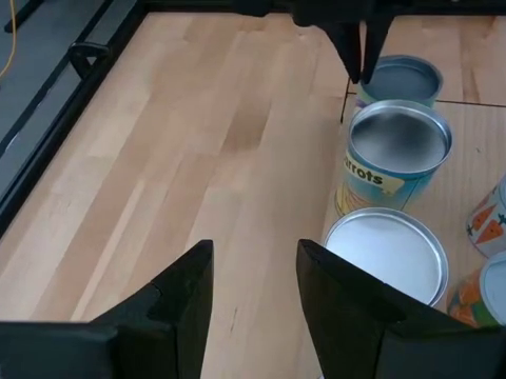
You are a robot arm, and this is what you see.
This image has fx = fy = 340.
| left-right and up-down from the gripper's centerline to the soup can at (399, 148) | Right 11.5 centimeters; up 0.2 centimeters. |
